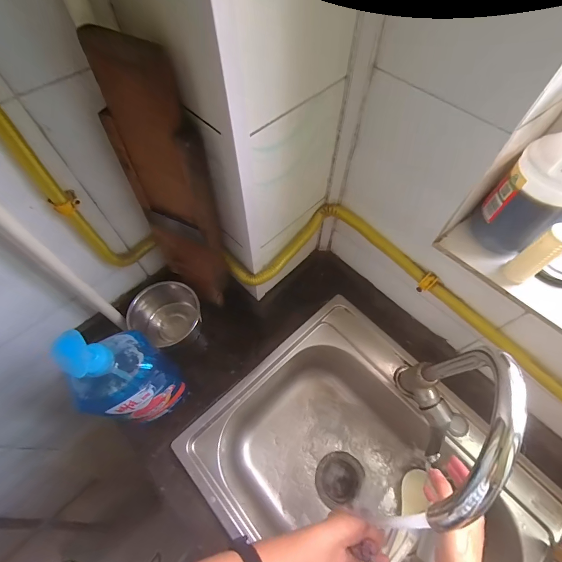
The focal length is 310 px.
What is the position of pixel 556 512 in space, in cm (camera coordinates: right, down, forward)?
(44.8, 37.6, 50.6)

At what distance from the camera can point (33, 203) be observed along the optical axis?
409mm

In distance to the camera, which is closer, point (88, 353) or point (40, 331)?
point (88, 353)

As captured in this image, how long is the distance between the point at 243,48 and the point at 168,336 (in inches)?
21.75

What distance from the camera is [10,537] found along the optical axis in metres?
0.918

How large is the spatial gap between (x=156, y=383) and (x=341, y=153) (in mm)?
431

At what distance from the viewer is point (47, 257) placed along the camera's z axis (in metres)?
0.449

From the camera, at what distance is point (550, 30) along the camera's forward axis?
333mm

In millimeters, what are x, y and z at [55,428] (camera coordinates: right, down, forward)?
(-577, 379, 797)

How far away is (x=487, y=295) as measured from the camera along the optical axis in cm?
48.1

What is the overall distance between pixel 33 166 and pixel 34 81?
0.090 meters

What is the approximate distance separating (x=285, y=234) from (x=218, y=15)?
0.332 m

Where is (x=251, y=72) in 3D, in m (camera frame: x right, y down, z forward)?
(-0.026, -0.184, 0.275)

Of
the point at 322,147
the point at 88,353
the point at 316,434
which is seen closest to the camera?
the point at 88,353

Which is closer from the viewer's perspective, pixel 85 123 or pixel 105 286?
pixel 85 123

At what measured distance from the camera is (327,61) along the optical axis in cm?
33.8

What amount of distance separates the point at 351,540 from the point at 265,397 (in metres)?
0.318

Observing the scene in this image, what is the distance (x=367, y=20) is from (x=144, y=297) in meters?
0.573

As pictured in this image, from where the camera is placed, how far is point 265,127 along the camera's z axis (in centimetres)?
32.8

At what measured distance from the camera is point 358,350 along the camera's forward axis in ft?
2.103

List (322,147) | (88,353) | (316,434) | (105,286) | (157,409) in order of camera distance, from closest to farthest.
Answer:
(88,353)
(322,147)
(157,409)
(105,286)
(316,434)

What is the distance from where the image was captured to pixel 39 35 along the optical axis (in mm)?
329
